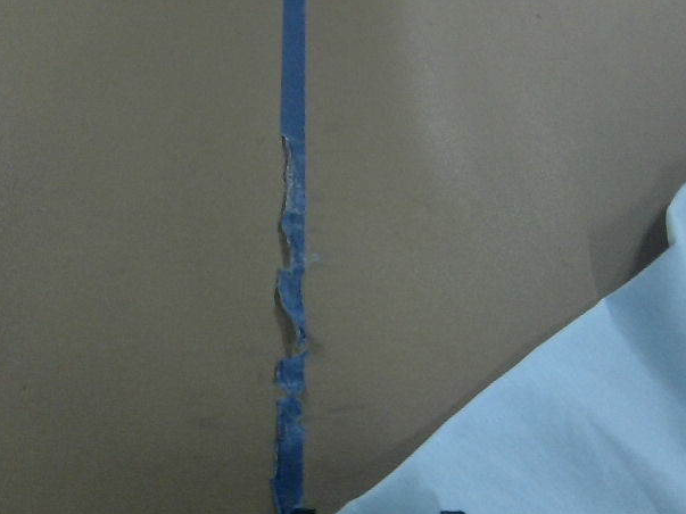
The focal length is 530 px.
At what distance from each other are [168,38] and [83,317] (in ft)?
0.41

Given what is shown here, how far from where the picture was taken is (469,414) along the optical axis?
17.6 cm

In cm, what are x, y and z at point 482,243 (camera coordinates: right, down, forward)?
(5.4, -0.5, 20.5)

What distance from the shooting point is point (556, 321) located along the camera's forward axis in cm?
19.6

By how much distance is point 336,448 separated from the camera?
16.7 centimetres

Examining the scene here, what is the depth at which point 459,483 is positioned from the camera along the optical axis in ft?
0.55

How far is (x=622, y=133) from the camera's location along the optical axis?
0.24 m

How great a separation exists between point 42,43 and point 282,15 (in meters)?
0.10

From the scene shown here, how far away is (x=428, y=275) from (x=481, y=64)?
11.2 cm

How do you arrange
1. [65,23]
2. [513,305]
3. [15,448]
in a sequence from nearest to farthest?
[15,448] → [513,305] → [65,23]

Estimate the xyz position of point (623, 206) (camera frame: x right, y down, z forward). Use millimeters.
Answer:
(118, -21, 222)

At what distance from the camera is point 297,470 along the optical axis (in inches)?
6.41

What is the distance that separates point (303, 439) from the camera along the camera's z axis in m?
0.17

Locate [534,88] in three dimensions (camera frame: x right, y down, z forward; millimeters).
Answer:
(87, -77, 242)

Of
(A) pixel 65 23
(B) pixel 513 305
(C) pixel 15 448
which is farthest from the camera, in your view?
(A) pixel 65 23

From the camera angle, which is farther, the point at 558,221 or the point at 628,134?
the point at 628,134

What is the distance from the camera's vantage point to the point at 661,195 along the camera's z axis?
0.23m

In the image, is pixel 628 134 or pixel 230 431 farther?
pixel 628 134

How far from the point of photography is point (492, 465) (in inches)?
6.72

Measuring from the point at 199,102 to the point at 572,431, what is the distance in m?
0.18

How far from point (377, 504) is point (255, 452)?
40mm

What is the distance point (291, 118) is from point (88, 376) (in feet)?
0.40
